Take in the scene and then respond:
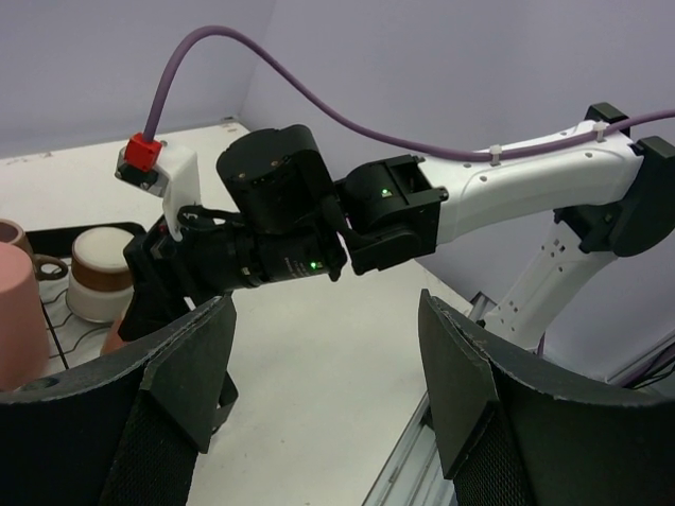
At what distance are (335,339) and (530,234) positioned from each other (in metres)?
0.44

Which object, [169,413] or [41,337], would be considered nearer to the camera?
[169,413]

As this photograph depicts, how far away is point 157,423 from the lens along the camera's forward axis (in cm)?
9.1

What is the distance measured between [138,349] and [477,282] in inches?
34.06

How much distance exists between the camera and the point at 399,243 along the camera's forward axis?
0.31m

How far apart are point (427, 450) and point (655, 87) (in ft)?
2.11

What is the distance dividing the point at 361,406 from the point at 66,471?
53.9 cm

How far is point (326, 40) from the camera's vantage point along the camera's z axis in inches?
34.67

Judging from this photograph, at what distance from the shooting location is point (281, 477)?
0.46 metres

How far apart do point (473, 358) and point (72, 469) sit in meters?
0.08

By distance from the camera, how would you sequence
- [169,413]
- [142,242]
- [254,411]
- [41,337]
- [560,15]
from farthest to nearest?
[560,15], [254,411], [41,337], [142,242], [169,413]

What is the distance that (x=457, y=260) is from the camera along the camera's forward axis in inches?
35.07

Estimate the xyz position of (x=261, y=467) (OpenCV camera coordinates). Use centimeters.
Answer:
(-8.4, 23.7, 45.5)

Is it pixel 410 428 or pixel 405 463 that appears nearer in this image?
pixel 405 463

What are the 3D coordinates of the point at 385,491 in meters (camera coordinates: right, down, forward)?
(0.058, 0.285, 0.487)

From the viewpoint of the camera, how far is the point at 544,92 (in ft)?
2.31

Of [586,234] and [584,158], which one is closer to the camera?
[584,158]

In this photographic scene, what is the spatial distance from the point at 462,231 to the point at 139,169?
251 mm

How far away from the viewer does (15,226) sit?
16.32 inches

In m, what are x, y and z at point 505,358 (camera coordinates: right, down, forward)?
(0.036, 0.022, 0.087)

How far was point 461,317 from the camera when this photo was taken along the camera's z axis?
12.2 cm

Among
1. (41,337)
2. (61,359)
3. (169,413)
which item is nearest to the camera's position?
(169,413)

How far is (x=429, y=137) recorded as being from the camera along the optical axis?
0.83 m
